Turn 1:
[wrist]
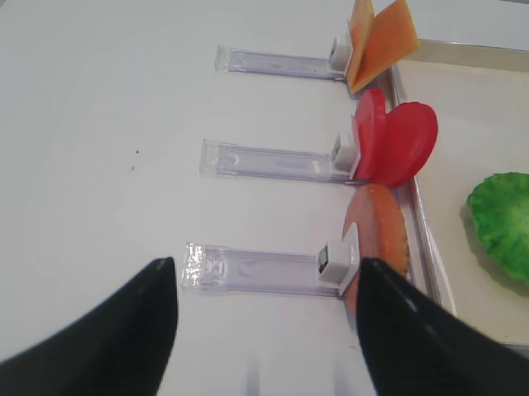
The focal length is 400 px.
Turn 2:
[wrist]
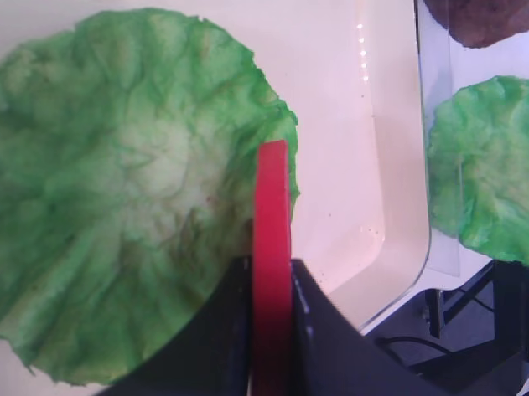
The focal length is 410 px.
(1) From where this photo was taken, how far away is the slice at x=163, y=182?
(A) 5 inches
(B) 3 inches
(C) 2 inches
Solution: (A) 5 inches
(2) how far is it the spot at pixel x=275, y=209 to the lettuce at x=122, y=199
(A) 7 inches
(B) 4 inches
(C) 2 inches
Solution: (C) 2 inches
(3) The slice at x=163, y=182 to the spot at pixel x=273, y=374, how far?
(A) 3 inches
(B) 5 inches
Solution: (A) 3 inches
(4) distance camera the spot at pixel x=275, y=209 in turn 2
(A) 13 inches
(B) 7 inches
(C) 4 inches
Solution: (C) 4 inches
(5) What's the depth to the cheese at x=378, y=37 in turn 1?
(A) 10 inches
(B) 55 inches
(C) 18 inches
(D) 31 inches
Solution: (C) 18 inches
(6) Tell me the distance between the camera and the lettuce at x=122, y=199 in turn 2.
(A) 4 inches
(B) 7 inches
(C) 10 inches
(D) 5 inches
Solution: (D) 5 inches
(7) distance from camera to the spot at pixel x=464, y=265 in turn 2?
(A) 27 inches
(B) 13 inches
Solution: (B) 13 inches
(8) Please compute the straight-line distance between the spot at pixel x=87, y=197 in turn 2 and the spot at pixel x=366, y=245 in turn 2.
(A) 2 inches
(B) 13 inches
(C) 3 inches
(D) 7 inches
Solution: (D) 7 inches
